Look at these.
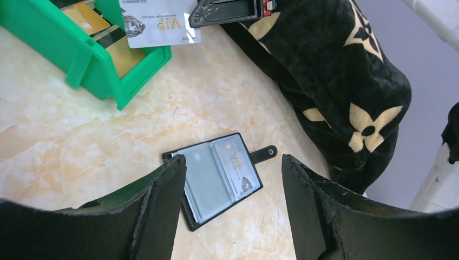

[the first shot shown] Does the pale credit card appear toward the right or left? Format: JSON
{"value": "left"}
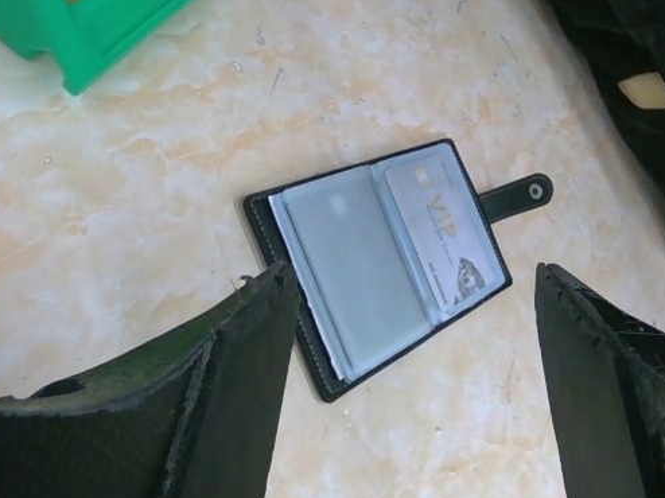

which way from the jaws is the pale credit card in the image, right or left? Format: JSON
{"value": "right"}
